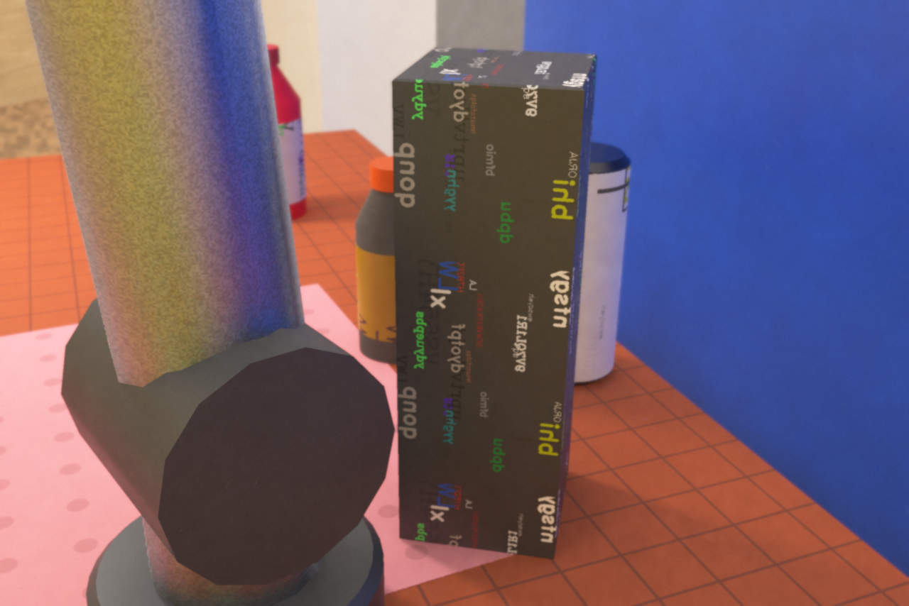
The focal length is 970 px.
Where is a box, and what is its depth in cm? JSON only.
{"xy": [488, 291], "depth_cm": 37.6}
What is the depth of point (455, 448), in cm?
40.8
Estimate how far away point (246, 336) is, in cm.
30.0
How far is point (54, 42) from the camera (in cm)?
25.8
